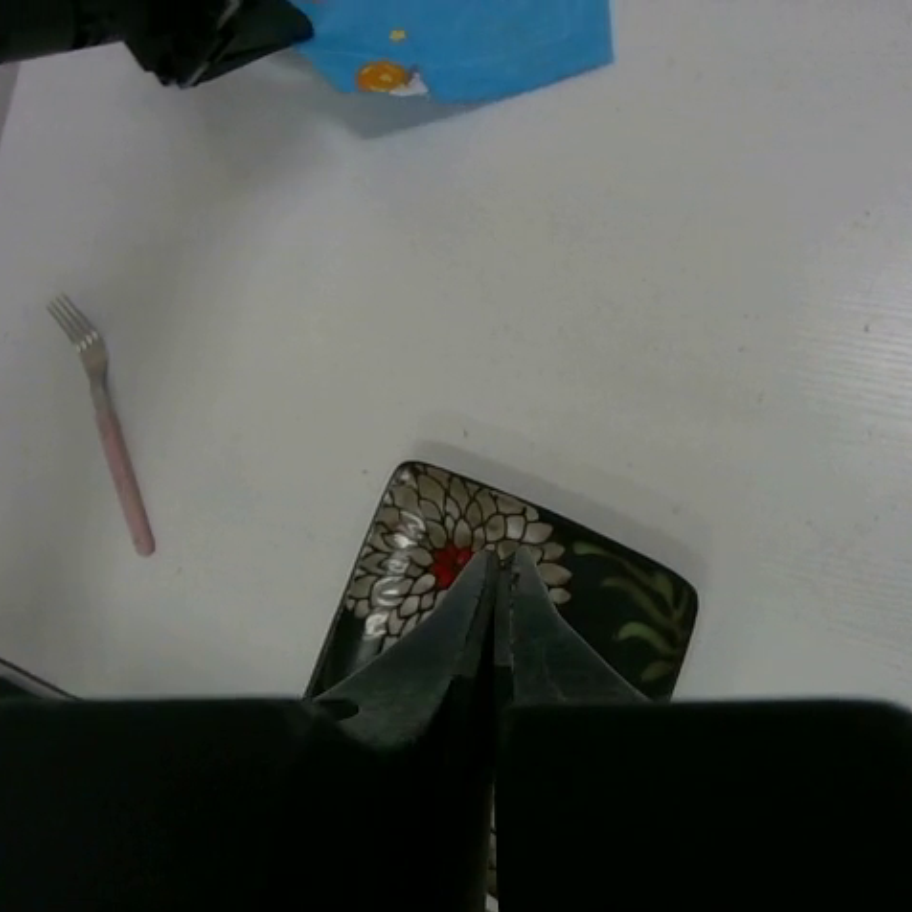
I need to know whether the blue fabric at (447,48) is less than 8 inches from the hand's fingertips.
no

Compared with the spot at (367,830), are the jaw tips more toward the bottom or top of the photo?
top

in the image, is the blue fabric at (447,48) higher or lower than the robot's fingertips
higher

